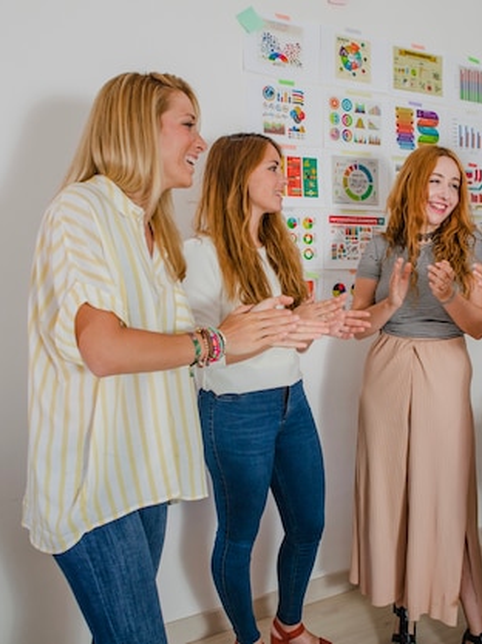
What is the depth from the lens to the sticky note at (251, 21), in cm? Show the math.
Edge pixels: (242, 10), (258, 31)
True span across the view ~ 9.1 cm
Span in the image = sqrt((258 - 242)**2 + (31 - 10)**2) = 26 px
Focal length ~ 610 px
Distance from the camera = focal length * true span / span in the image = 610 * 9.1 / 26 = 213.5 cm
